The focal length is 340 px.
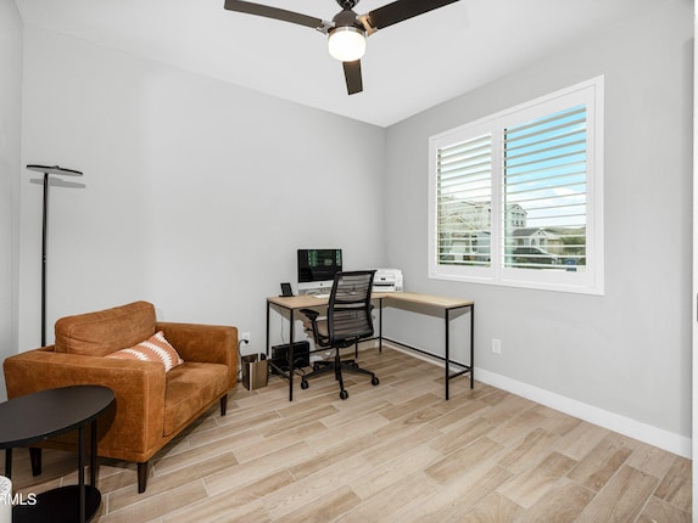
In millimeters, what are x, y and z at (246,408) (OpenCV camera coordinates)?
(-806, 1150, 2615)

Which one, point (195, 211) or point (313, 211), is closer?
point (195, 211)

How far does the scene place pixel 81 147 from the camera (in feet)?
8.10

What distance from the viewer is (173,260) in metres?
2.87

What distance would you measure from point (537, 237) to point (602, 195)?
20.3 inches

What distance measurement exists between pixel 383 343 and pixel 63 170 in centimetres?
356

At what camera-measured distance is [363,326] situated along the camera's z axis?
10.1 feet

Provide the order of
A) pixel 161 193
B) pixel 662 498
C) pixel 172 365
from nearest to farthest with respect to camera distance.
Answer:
pixel 662 498
pixel 172 365
pixel 161 193

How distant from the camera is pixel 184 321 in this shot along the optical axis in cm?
293

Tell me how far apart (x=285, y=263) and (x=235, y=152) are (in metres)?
1.19

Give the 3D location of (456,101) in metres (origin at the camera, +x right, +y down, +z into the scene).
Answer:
(1.06, -1.60, 3.40)

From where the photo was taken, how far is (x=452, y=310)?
3404 mm

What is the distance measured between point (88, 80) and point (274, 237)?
1905 mm

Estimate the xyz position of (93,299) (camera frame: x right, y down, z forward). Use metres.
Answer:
(-1.96, 0.29, 2.52)

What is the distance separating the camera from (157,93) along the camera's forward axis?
2.77 meters

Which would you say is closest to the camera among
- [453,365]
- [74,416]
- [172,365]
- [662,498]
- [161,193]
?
[74,416]

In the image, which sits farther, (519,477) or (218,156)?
(218,156)

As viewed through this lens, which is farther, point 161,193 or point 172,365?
point 161,193

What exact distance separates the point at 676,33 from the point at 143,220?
3865 millimetres

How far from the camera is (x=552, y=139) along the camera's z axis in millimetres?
2686

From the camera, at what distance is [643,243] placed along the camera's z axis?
2.25m

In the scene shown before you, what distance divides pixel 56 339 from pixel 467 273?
3193mm

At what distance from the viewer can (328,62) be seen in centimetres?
276
